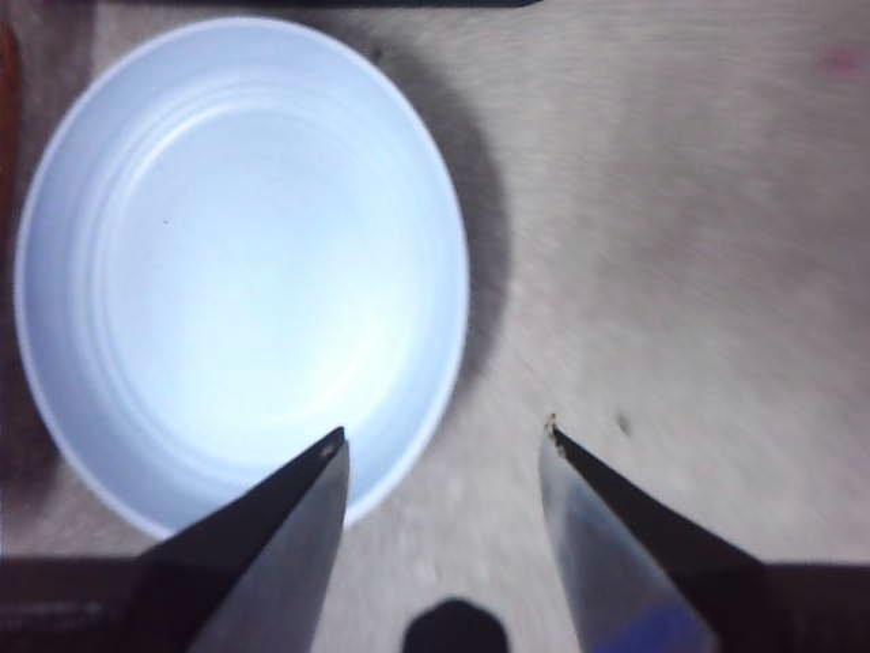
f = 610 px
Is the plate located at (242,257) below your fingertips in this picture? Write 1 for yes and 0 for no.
0.

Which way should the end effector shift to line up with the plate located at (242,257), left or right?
Measured against the claw, the plate located at (242,257) lies left.

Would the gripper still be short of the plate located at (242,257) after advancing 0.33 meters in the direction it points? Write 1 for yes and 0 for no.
0

